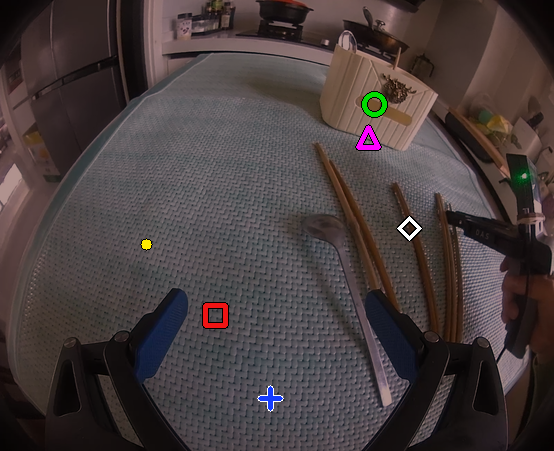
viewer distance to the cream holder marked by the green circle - 24.2 centimeters
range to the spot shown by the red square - 13.2 centimeters
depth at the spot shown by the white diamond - 19.8 centimeters
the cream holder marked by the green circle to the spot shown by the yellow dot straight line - 32.2 centimeters
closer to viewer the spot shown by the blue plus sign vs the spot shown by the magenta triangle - The spot shown by the blue plus sign
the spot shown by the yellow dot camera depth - 15.0 centimeters
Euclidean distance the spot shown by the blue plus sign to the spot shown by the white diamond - 20.5 centimeters
